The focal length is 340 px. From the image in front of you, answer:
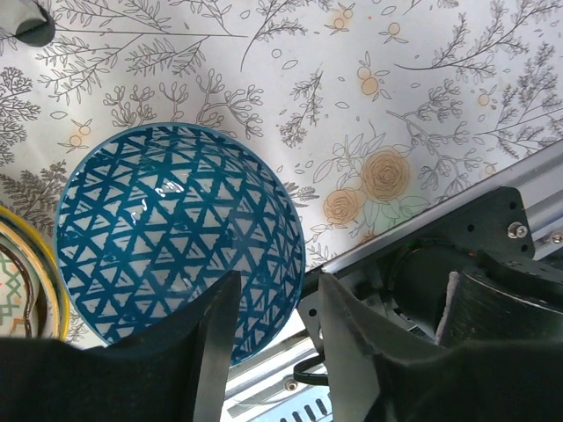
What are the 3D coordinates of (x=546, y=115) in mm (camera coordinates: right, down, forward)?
(214, -81, 274)

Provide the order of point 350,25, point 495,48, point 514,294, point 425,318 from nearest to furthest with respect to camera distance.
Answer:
point 514,294, point 425,318, point 350,25, point 495,48

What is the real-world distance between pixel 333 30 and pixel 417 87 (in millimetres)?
74

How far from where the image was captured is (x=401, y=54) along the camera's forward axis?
0.792 feet

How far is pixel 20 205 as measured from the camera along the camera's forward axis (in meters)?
0.216

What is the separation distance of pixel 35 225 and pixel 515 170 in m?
0.361

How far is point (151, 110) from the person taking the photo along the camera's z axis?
219 millimetres

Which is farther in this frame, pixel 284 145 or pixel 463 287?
pixel 284 145

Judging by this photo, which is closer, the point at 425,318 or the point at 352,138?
the point at 425,318

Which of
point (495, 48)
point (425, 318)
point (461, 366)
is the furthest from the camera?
point (495, 48)

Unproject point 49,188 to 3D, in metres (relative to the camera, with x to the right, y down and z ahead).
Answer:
(-0.150, -0.017, 0.218)

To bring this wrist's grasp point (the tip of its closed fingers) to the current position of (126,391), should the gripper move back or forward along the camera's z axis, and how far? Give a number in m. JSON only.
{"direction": "back", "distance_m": 0.113}

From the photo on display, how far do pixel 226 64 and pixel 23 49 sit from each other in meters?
0.118

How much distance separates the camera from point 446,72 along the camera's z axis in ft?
0.822

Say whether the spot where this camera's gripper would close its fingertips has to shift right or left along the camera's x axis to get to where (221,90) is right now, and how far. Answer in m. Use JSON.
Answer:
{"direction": "left", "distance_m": 0.037}

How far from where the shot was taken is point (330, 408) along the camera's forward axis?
71 millimetres

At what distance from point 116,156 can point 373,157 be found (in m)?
0.173

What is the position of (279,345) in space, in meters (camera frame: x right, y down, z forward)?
(-0.003, 0.104, 0.272)

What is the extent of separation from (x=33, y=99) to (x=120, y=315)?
0.466 feet

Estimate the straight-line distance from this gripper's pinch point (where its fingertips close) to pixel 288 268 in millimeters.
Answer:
27

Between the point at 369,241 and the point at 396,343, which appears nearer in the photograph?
the point at 396,343

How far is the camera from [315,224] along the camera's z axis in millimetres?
257

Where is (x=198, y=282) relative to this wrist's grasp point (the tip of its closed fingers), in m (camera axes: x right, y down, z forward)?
(-0.047, 0.022, 0.055)

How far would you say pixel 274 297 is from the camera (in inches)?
6.87

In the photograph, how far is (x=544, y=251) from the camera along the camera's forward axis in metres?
0.298

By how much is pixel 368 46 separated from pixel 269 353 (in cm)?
24.1

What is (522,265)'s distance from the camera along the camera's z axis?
0.557ft
